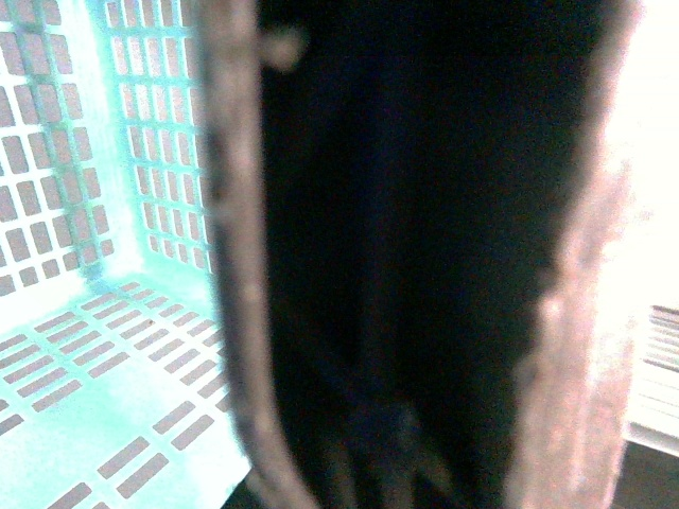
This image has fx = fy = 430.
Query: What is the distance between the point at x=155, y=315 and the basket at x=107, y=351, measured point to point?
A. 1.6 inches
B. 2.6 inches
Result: A
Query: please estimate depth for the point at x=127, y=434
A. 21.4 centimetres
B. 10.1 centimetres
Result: A
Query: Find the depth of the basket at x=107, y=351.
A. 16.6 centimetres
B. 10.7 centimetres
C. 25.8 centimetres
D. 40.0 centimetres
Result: C
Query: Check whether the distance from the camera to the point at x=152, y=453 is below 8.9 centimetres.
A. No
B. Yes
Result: A
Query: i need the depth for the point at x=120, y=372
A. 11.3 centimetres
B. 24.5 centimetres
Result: B
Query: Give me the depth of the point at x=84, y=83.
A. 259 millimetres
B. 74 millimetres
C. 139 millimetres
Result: A
